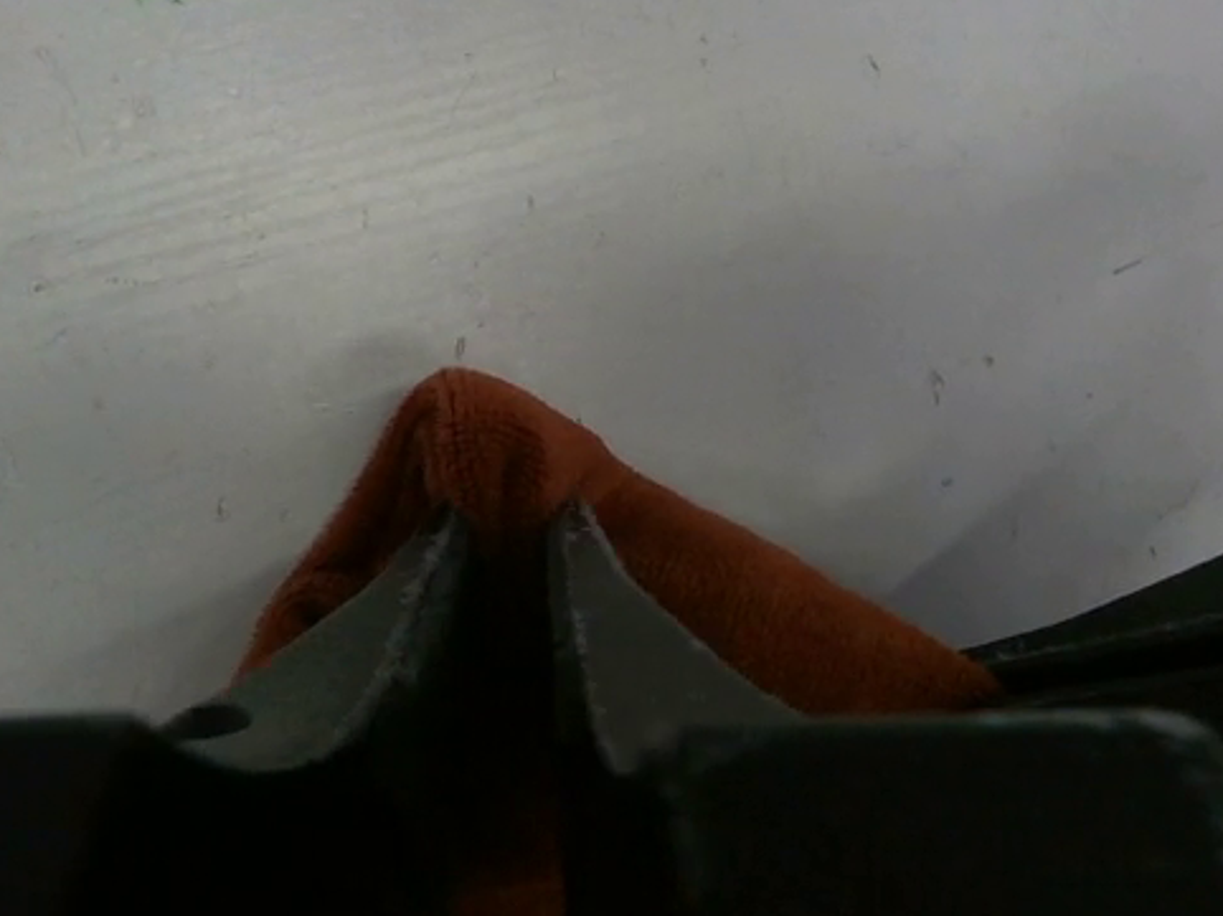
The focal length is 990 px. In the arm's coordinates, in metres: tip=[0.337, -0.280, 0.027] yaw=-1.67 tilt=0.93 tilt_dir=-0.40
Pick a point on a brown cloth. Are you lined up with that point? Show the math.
Brown cloth: pixel (473, 445)
Spot straight below the gripper: (517, 514)
Offset right in the image ≈ -0.009 m
Offset up in the image ≈ 0.010 m
Image right, in the arm's axes = (cos(yaw), sin(yaw)) = (cos(-1.67), sin(-1.67)) = (-0.099, -0.995)
Image up, in the arm's axes = (-sin(yaw), cos(yaw)) = (0.995, -0.099)
Move = offset right × image right + offset up × image up = -0.009 × (-0.099, -0.995) + 0.010 × (0.995, -0.099) = (0.011, 0.008) m
Target = tip + move = (0.337, -0.280) + (0.011, 0.008) = (0.348, -0.272) m
Distance to move = √(0.011² + 0.008²) = 0.014 m
Lined up (within 0.02 m)? 0.014 < 0.02, so yes
